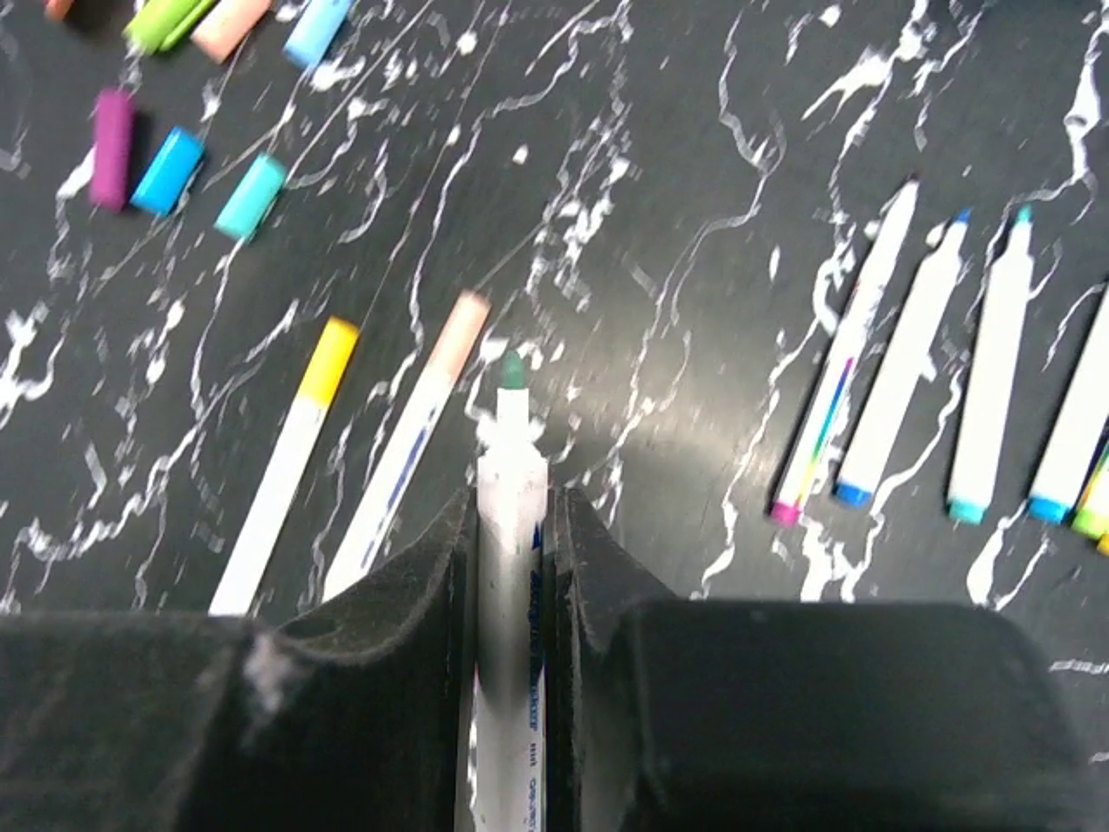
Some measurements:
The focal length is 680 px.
How long is the white marker seen at column 1011, row 273 please in mm? -> roughly 113 millimetres
what is distance of the white pen seen at column 875, row 273 to the camera
Measure in mm. -> roughly 240 millimetres
